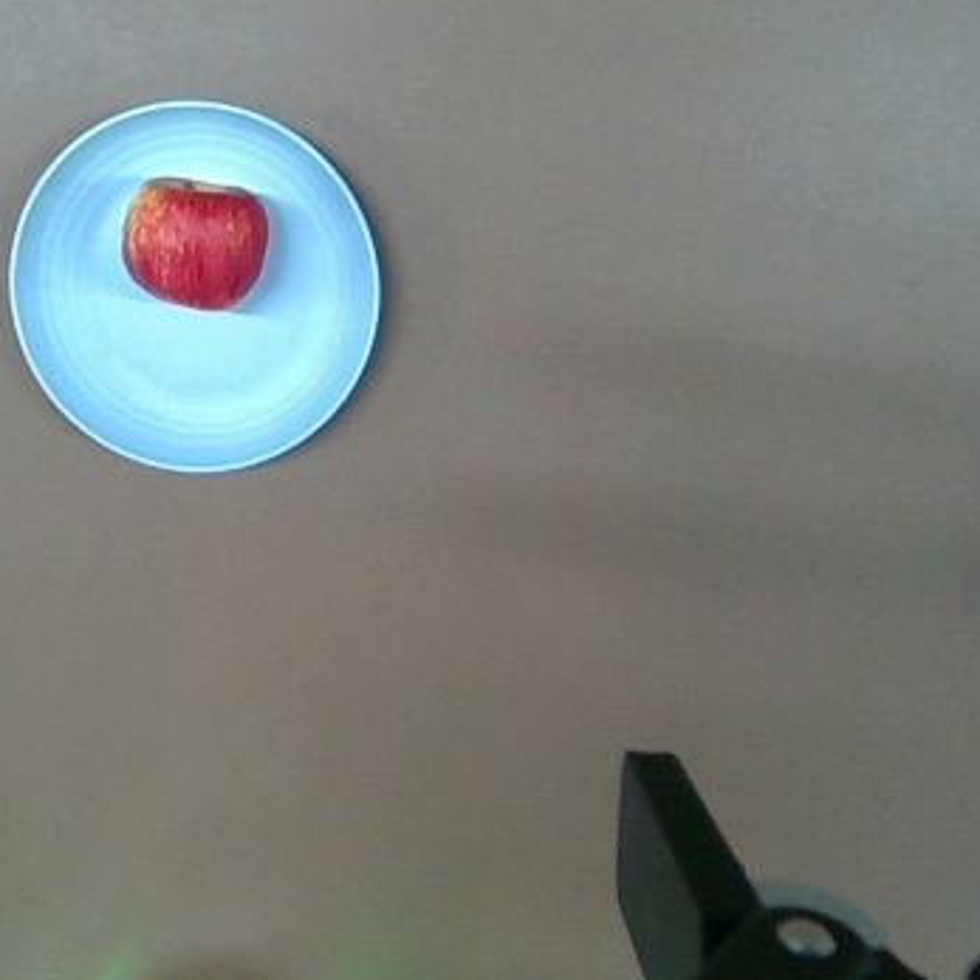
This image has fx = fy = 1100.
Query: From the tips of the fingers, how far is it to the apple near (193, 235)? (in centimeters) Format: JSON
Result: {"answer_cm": 40.0}
